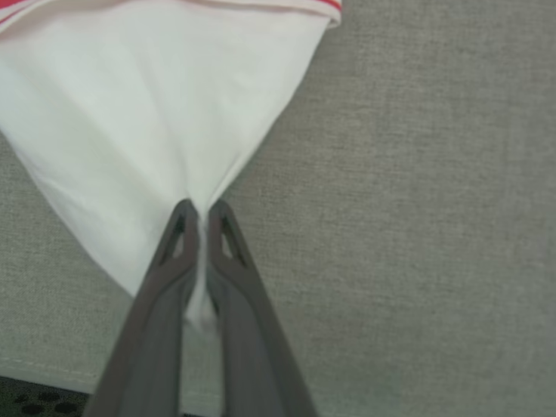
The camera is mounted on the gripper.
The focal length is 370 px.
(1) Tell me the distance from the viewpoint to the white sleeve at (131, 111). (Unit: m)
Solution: roughly 0.126 m
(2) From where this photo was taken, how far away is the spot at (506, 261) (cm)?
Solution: roughly 16.8 cm
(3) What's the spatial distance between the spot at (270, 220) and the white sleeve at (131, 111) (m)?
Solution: roughly 0.071 m
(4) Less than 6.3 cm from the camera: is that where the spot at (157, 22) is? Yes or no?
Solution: no
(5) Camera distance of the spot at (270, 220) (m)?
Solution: roughly 0.159 m
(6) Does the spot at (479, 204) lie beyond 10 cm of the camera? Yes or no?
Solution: yes
